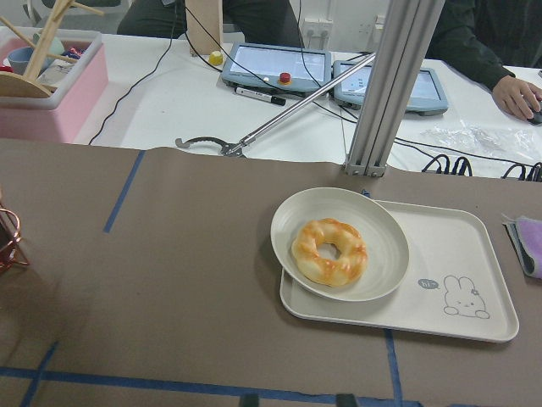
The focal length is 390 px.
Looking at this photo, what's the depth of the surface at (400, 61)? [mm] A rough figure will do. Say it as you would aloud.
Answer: Five hundred forty-five millimetres
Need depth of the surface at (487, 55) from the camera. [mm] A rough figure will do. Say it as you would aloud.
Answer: One thousand one hundred seventy-one millimetres
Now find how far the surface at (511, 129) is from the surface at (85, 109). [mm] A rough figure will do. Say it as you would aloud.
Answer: One thousand sixty millimetres
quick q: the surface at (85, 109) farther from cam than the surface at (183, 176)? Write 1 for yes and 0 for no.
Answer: 1
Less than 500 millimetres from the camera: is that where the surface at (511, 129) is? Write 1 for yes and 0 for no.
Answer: 0
